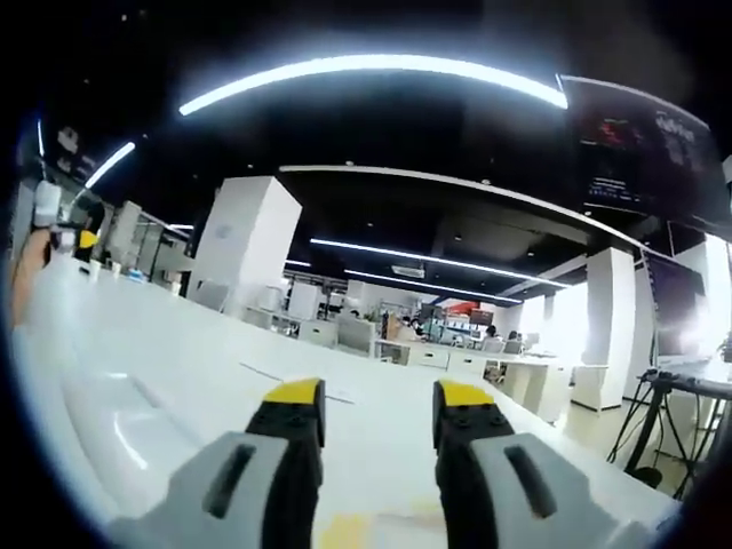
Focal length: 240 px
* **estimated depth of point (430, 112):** 1.9 meters
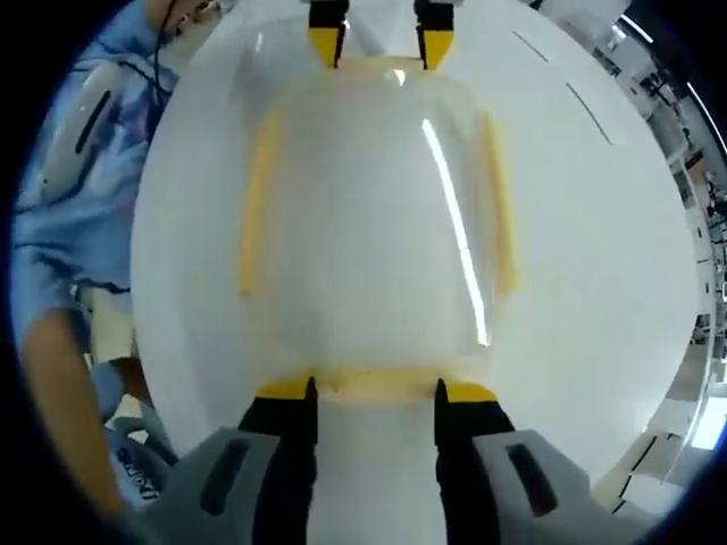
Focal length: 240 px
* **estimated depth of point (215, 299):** 0.1 meters
